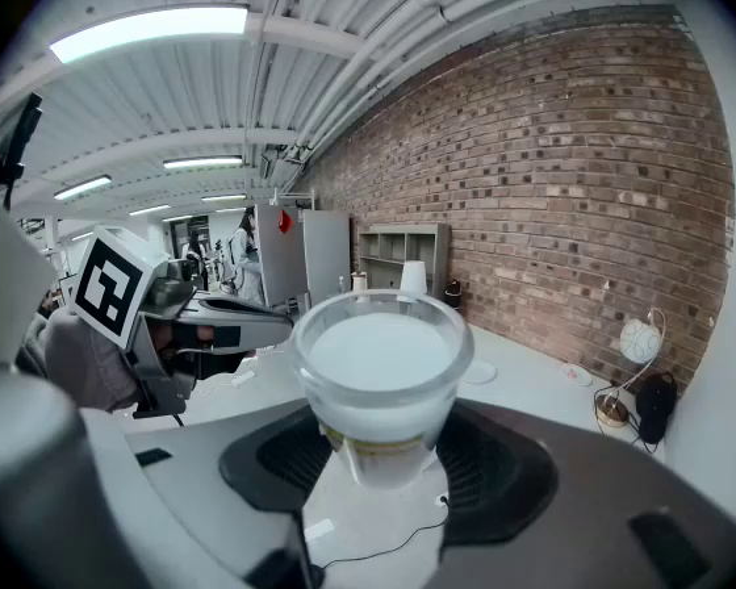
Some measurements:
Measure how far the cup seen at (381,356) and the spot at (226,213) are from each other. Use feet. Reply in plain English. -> The cup seen at (381,356) and the spot at (226,213) sit about 22.0 feet from each other.
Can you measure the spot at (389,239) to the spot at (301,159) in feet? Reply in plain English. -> In the real scene, the spot at (389,239) and the spot at (301,159) are separated by 7.7 feet, point to point.
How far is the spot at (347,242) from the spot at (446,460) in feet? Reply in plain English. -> The Euclidean distance from the spot at (347,242) to the spot at (446,460) measures 7.0 feet.
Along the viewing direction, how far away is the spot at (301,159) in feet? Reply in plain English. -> The camera is separated from the spot at (301,159) by 8.9 feet.
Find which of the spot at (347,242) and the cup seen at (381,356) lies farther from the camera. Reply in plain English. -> Of the spot at (347,242) and the cup seen at (381,356), the more remote from the camera is the spot at (347,242).
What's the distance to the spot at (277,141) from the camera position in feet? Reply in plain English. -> Looking through the camera, the spot at (277,141) is about 7.9 feet away.
